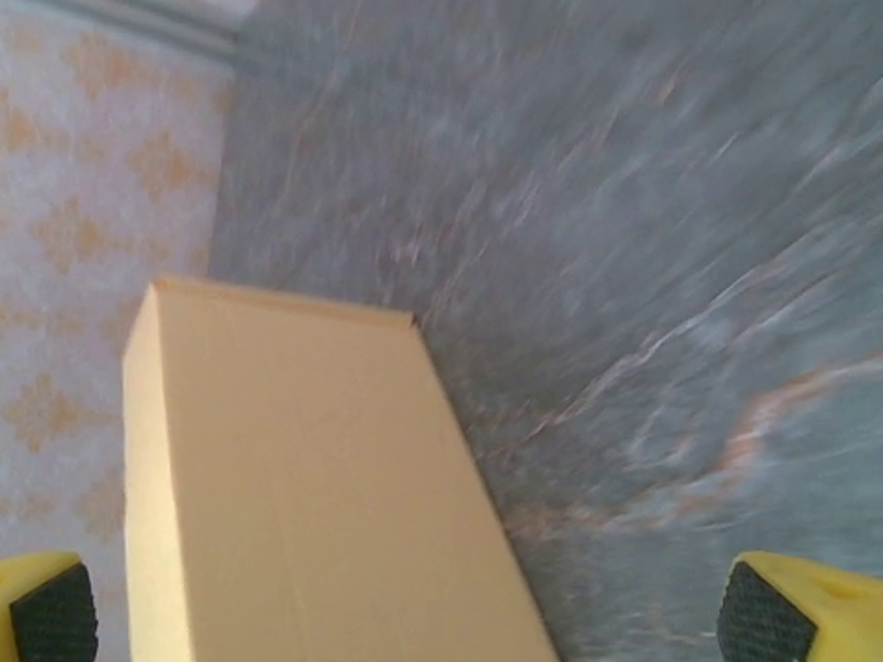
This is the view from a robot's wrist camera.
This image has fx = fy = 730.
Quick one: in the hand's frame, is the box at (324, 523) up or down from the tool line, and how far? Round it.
Down by 7 cm.

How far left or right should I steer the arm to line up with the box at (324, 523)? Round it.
Left by 2 cm.

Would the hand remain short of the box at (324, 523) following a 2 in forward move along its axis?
Yes.

